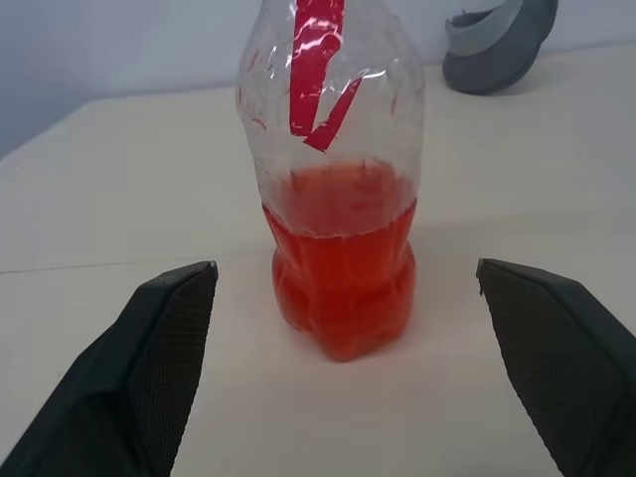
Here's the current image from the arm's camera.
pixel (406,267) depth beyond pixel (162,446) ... 0.094 m
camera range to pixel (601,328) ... 0.064 m
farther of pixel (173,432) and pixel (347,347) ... pixel (347,347)
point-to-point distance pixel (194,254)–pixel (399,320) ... 0.128 m
